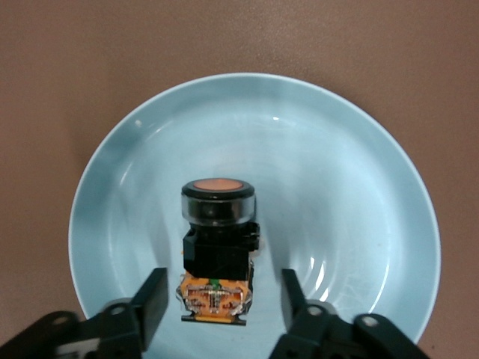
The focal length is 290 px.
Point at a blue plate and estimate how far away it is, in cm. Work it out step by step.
Pixel: (346, 218)
Edges: (71, 215), (434, 215)
Apparent size = 434 - 71 = 363 px
Real size ≈ 17.7 cm
Depth = focal length * real size / apparent size = 290 * 17.7 / 363 = 14.1 cm
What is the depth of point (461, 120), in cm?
14.3
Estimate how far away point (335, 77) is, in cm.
14.6
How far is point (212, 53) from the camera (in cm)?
15.0
